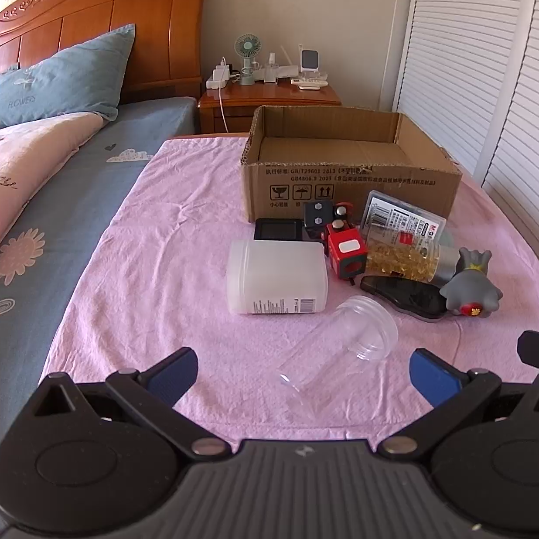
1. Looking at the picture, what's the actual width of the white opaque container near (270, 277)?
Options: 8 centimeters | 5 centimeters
8 centimeters
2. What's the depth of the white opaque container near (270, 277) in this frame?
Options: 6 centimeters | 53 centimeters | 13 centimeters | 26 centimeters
26 centimeters
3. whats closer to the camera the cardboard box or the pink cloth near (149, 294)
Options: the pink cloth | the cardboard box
the pink cloth
